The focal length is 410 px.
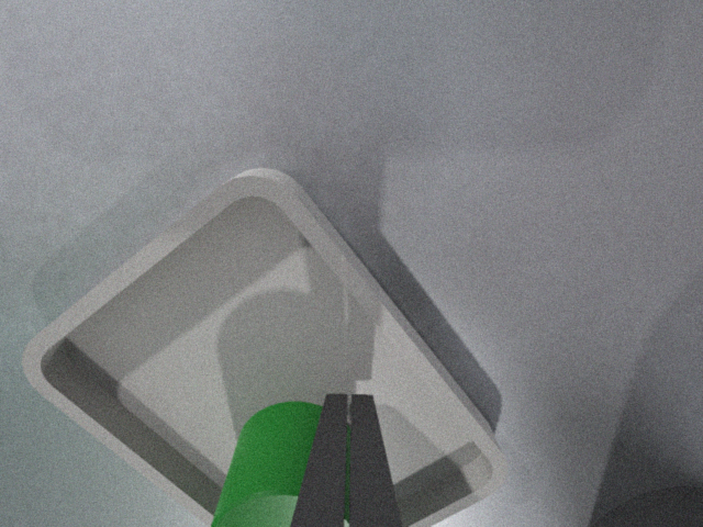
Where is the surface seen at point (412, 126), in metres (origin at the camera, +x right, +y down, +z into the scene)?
(0.015, -0.034, 0.102)

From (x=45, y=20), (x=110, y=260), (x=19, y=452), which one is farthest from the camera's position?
(x=19, y=452)

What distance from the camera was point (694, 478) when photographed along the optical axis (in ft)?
0.481

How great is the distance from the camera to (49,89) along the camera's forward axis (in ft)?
0.318

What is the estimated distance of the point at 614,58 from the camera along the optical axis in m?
0.097

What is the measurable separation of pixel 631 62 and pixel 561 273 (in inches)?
2.17

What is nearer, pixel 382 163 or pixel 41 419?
pixel 382 163

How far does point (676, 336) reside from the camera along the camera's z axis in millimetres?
125

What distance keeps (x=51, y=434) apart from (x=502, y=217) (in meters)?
0.157

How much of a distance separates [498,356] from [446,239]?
0.140 feet

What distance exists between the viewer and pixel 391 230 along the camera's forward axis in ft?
0.364

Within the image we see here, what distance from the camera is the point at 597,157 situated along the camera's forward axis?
105 mm

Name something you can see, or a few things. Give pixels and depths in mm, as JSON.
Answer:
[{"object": "cylinder", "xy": [271, 467], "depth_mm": 103}, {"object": "tray", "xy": [256, 351], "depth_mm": 120}]

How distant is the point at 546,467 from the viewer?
0.469ft

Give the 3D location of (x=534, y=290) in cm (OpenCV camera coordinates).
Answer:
(5.3, 0.8, 11.9)

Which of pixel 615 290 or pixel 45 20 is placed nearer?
pixel 45 20

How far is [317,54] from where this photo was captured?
0.095 meters
